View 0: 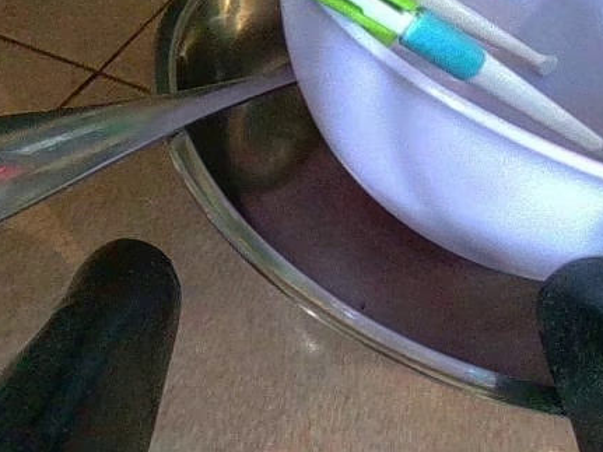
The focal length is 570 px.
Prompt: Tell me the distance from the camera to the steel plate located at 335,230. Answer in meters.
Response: 0.147

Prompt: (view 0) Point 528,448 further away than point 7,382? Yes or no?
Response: Yes

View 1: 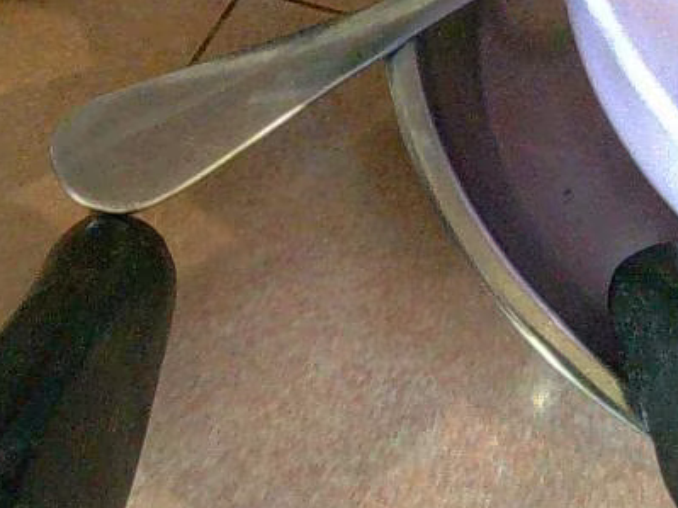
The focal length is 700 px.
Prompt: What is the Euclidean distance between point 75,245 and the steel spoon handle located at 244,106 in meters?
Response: 0.038

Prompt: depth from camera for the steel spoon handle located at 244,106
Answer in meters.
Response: 0.112

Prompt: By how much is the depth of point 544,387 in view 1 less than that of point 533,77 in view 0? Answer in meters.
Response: 0.040

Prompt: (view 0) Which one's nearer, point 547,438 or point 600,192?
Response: point 600,192

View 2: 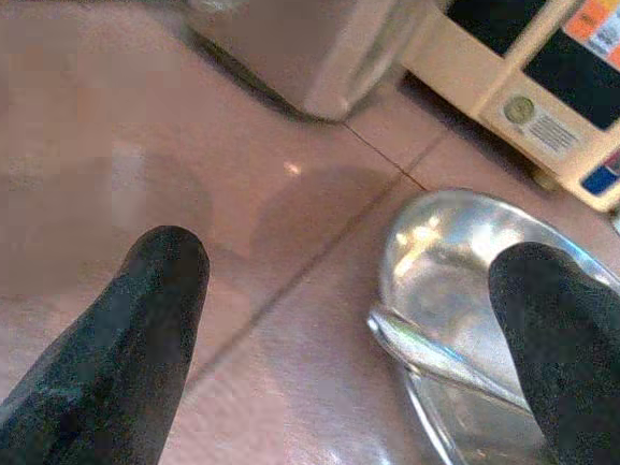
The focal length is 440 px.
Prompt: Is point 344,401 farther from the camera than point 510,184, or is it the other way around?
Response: point 510,184

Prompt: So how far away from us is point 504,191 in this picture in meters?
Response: 0.312

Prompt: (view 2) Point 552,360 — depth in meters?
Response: 0.074

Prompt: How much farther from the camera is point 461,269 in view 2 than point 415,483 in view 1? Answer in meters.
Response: 0.099

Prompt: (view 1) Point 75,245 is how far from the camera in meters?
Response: 0.088

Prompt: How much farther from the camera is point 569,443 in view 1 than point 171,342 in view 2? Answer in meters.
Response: 0.045

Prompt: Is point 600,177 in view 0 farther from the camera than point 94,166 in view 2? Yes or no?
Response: No

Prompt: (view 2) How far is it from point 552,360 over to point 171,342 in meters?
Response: 0.067

